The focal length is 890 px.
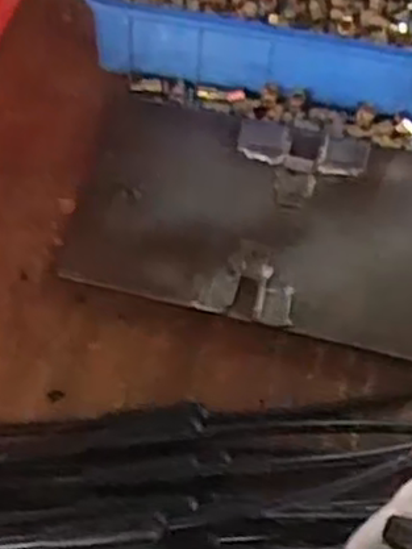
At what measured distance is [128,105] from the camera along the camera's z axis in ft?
2.425

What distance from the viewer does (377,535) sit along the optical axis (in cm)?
44.4

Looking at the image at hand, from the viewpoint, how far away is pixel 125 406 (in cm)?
62.0

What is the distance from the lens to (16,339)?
25.37 inches

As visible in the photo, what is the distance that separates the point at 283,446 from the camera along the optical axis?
1.935 ft

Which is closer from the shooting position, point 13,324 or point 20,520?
point 20,520

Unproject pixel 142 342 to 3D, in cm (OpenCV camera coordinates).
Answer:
(-4.6, 5.0, 63.8)

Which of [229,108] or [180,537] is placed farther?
[229,108]

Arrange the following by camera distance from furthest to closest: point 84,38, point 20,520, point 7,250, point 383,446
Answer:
point 84,38
point 7,250
point 383,446
point 20,520

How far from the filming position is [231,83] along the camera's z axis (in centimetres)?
74.4

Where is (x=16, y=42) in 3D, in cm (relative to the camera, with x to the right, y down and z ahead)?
(-16.3, -19.7, 78.9)

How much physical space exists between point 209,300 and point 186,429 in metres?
0.111

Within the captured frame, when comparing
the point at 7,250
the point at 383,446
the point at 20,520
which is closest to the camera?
the point at 20,520

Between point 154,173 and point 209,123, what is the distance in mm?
67

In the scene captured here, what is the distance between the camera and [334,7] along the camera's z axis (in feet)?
2.508

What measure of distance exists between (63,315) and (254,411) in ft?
0.519

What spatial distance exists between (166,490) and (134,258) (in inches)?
7.77

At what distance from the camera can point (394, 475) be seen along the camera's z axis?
567 millimetres

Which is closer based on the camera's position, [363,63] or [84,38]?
[363,63]

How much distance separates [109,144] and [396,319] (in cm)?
26.6

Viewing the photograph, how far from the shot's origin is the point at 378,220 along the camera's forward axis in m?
0.697

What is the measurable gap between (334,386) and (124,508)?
0.197 m

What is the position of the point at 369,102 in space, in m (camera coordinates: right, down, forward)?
(0.131, -0.136, 0.739)
